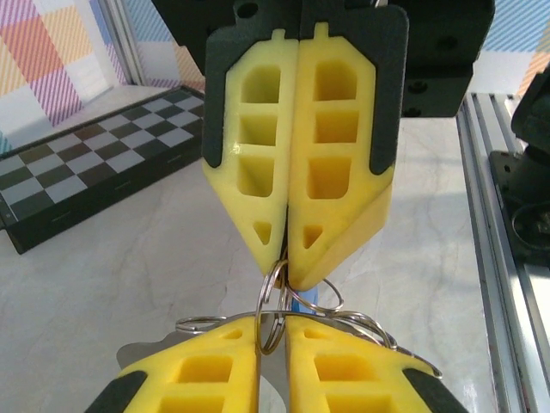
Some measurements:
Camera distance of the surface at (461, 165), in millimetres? approximately 464 millimetres
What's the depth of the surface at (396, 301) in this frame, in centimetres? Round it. approximately 31 centimetres
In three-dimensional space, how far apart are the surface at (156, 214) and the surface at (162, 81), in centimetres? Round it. approximately 53 centimetres
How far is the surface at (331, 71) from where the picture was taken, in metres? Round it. approximately 0.09 metres
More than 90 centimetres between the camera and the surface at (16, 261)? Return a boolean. false
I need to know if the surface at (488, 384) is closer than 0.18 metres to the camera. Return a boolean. false
